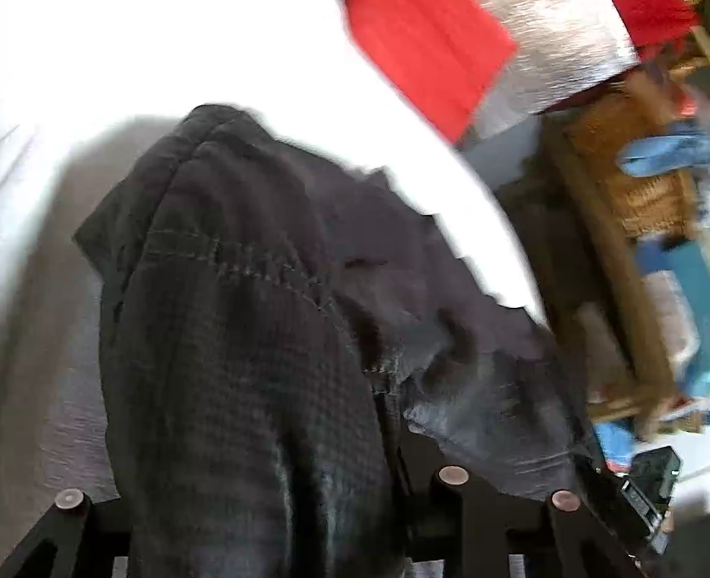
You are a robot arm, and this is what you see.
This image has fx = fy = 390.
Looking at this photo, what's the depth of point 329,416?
3.1 inches
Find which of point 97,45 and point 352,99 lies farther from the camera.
point 352,99
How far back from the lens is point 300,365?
3.3 inches
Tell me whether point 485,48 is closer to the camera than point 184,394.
nope
